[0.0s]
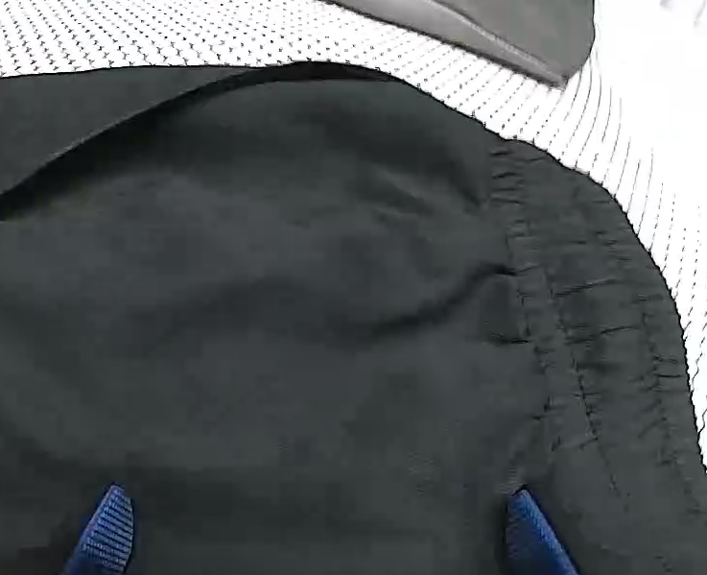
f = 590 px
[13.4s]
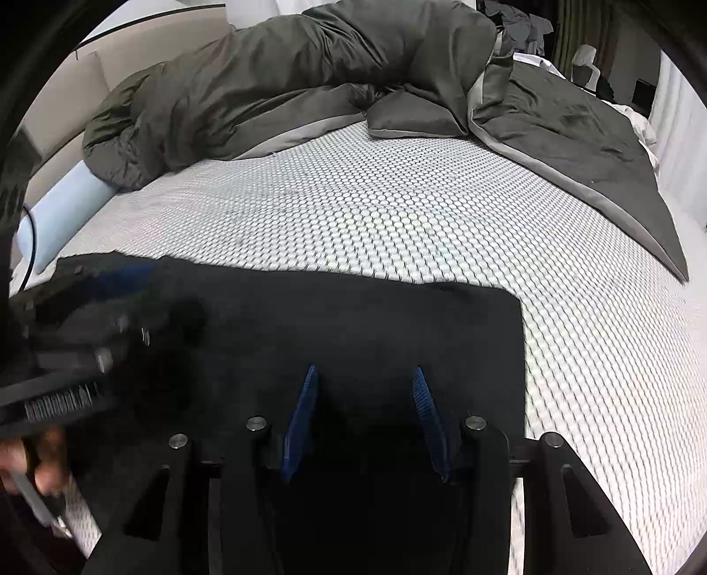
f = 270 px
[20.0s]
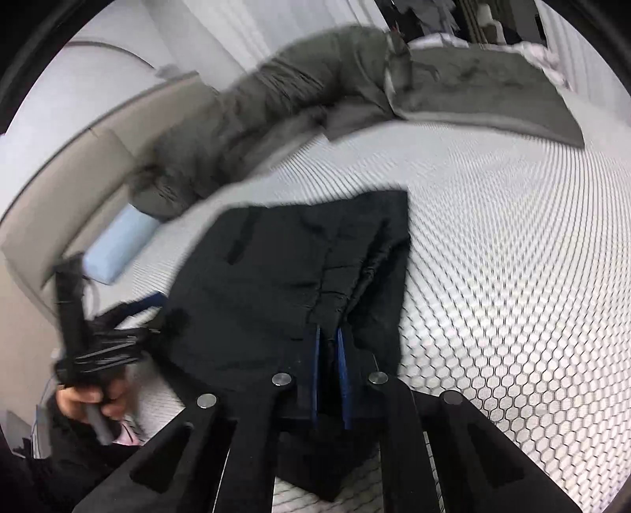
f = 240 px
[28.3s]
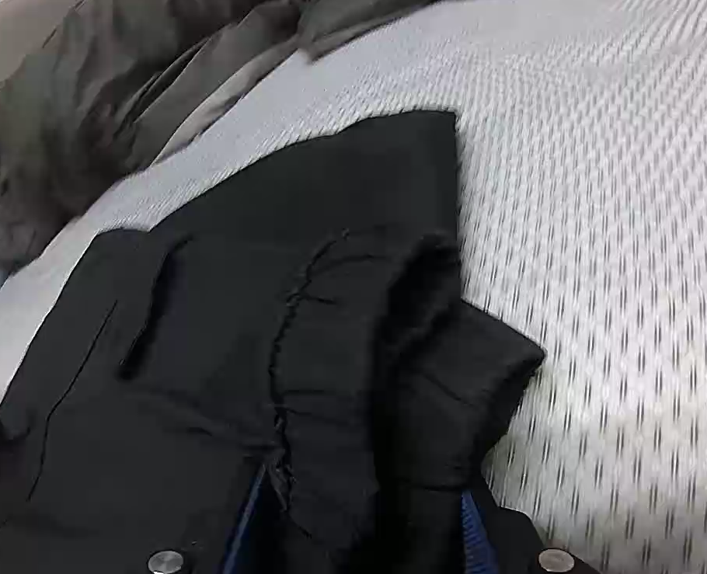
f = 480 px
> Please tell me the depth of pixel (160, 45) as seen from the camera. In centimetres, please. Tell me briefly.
59.7 cm.
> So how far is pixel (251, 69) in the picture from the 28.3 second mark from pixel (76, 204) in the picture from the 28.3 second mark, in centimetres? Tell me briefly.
Close to 34.4 cm.
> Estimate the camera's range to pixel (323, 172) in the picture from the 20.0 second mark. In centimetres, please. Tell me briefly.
44.6 cm or so.
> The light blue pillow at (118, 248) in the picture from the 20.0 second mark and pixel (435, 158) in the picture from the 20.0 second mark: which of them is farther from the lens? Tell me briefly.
the light blue pillow at (118, 248) in the picture from the 20.0 second mark
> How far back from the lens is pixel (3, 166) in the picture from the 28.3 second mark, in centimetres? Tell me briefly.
Depth: 64.8 cm.
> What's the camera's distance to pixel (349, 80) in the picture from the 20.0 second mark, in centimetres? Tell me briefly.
Approximately 52.4 cm.
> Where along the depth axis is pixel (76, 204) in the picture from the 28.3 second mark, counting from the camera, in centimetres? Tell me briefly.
That's 66.3 cm.
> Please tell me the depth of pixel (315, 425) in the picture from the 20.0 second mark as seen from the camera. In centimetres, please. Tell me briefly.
Looks like 6.4 cm.
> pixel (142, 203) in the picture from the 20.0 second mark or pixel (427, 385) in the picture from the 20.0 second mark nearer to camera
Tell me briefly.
Pixel (427, 385) in the picture from the 20.0 second mark is the nearer one.
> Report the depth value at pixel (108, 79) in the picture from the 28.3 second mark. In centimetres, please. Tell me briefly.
Approximately 58.1 cm.
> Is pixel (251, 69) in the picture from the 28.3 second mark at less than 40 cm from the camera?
no
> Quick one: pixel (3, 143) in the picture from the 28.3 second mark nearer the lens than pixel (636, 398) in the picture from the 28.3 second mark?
no
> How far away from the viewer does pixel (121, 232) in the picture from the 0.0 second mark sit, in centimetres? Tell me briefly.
The depth is 13.6 cm.
